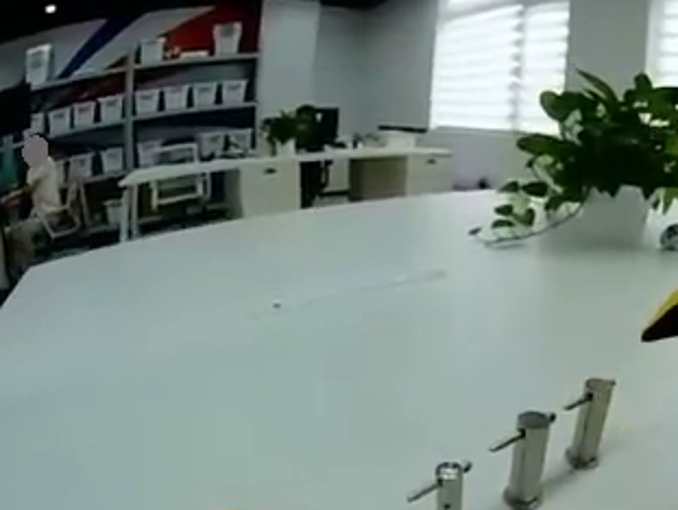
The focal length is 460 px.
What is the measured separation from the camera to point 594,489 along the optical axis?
0.237 meters

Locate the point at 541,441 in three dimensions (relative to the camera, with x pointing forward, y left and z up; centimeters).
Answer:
(22.1, -10.8, -10.3)

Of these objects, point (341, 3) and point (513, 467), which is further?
point (341, 3)

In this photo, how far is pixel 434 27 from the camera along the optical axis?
4213 mm

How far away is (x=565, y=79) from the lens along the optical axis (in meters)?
2.736

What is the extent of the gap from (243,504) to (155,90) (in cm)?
528.9

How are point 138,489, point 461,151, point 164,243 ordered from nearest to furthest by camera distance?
point 138,489
point 164,243
point 461,151

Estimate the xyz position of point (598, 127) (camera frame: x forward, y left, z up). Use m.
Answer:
(0.768, -0.480, 0.265)

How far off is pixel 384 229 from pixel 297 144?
281.6 cm

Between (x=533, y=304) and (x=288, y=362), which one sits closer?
(x=288, y=362)

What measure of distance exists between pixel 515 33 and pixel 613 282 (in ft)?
10.893

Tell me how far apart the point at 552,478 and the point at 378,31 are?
5831 millimetres

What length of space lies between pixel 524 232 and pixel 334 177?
387.0 cm

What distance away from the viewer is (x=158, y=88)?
15.703 feet

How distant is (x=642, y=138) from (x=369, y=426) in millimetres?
738

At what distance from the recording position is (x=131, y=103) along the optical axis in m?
4.621

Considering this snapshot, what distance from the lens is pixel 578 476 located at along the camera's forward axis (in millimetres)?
251

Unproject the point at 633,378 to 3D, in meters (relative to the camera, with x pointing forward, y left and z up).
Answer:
(0.353, -0.270, -0.113)

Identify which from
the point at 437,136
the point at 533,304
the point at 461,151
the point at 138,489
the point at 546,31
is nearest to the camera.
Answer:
the point at 138,489

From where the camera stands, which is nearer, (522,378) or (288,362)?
(522,378)

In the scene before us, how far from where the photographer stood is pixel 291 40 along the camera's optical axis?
524.8 centimetres

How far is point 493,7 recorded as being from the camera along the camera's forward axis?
341.9cm

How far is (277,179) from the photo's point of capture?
3.063 m
